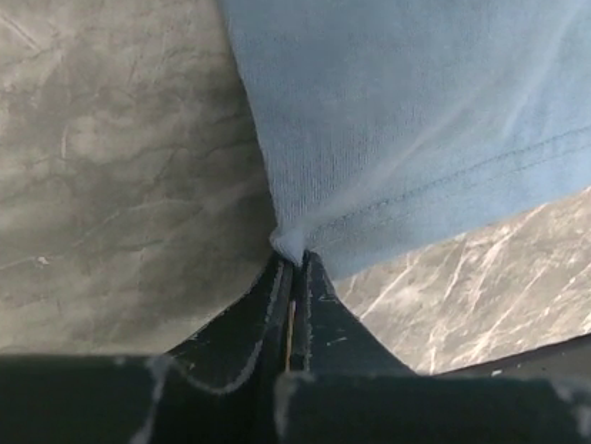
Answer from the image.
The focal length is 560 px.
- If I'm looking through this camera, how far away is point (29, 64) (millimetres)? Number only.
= 101
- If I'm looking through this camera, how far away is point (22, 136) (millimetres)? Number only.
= 108
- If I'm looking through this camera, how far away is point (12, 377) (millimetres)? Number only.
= 34
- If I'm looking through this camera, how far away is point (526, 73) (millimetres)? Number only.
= 148
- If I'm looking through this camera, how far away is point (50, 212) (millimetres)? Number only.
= 120
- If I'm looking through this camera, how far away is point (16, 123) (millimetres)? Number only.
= 106
